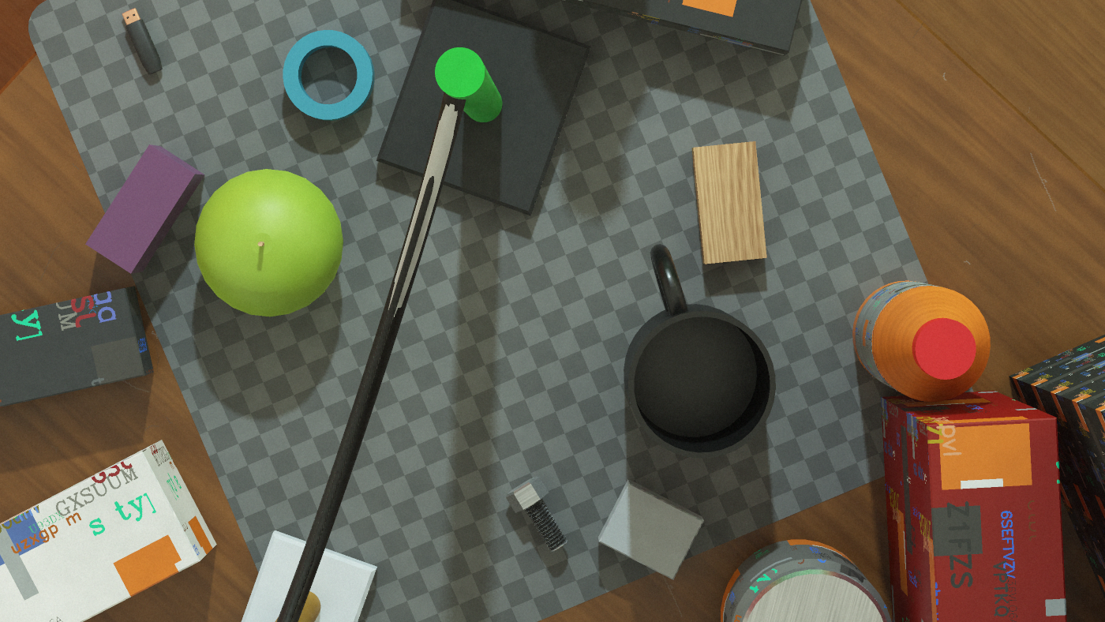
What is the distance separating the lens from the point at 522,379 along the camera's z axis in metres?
1.597

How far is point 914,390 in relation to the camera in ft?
4.837

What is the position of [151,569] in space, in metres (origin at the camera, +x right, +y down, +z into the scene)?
(-0.211, 0.136, 1.525)

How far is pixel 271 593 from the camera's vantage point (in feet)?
5.205

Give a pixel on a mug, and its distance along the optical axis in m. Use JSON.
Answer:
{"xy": [697, 373], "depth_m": 1.592}

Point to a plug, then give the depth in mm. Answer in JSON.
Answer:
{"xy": [142, 42], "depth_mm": 1582}

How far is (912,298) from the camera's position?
4.837 ft

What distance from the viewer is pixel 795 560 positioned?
4.946 ft

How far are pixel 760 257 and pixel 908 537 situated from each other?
7.02 inches

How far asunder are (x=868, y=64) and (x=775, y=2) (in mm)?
73

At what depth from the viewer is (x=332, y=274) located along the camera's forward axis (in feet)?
5.086

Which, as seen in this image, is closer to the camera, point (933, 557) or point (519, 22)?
point (933, 557)

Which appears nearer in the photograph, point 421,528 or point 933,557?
point 933,557

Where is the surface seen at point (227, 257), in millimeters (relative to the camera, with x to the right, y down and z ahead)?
(-171, -28, 1526)

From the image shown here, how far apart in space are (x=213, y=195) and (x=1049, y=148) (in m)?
0.456

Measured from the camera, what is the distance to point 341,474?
141.4cm

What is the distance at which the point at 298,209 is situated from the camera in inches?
60.16

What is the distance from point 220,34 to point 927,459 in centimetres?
46.6
